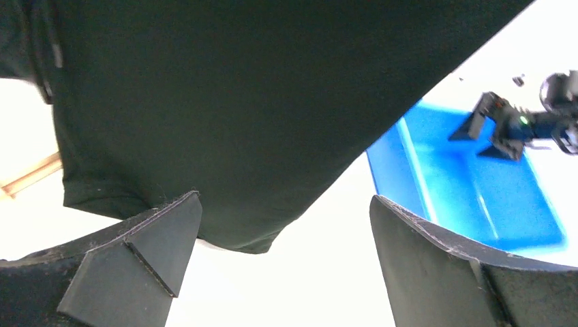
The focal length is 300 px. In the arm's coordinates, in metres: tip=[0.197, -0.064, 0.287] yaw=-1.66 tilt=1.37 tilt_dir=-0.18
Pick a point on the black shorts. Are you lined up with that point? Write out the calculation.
Black shorts: at (238, 102)
Where the gripper would land if lowered straight down: (195, 267)
Error right in the picture ~ -0.022 m (measured parallel to the ground, though from here the point appears right of the landing spot)
Error up in the picture ~ 0.075 m
Picture right, in the arm's axes = (cos(yaw), sin(yaw)) = (cos(-1.66), sin(-1.66)) = (-0.089, -0.996)
Picture up, in the arm's axes = (-sin(yaw), cos(yaw)) = (0.996, -0.089)
Move = error right * picture right + error up * picture up = -0.022 * (-0.089, -0.996) + 0.075 * (0.996, -0.089) = (0.077, 0.015) m
Goal = tip + move = (0.197, -0.064) + (0.077, 0.015) = (0.274, -0.049) m
Length of the move = sqrt(0.077**2 + 0.015**2) = 0.078 m
Lined up (within 0.02 m)? 0.078 >= 0.02, so no
